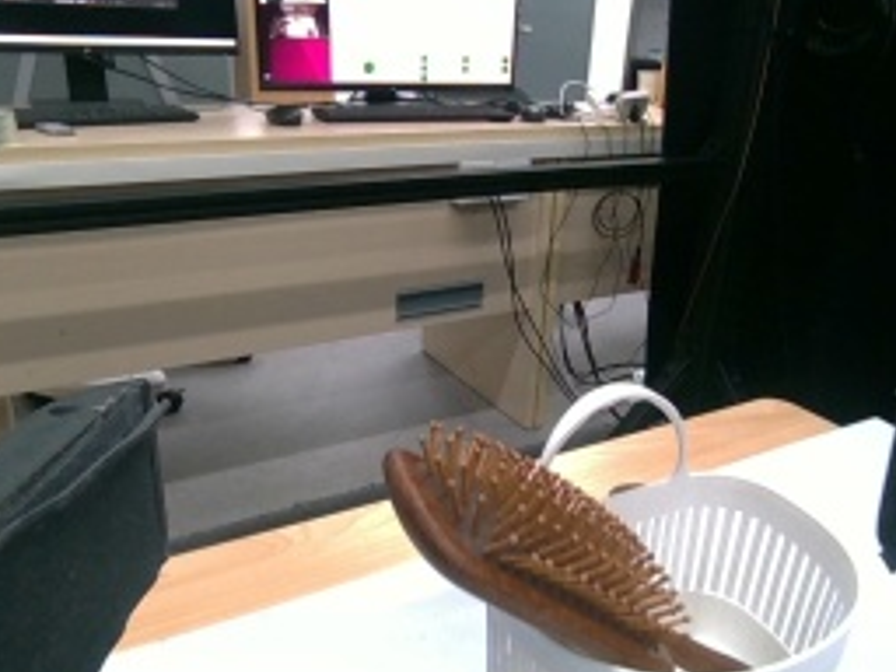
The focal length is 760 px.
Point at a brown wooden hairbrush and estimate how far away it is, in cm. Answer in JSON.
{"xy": [505, 526], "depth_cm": 24.6}
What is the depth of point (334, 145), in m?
1.393
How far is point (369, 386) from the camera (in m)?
2.103
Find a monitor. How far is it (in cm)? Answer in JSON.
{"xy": [383, 15], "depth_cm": 169.0}
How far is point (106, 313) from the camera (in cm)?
134.1
